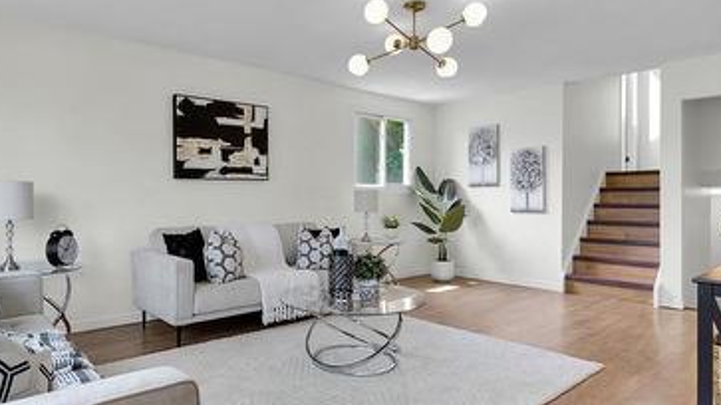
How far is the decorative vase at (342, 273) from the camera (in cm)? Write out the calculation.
Edge pixels: (341, 248), (340, 303)
Real span: about 34.8 cm
Span in pixels = sqrt((341 - 340)^2 + (303 - 248)^2) = 55 px
Focal length: about 480 px
Depth = focal length * real span / span in pixels = 480 * 34.8 / 55 = 303.7 cm
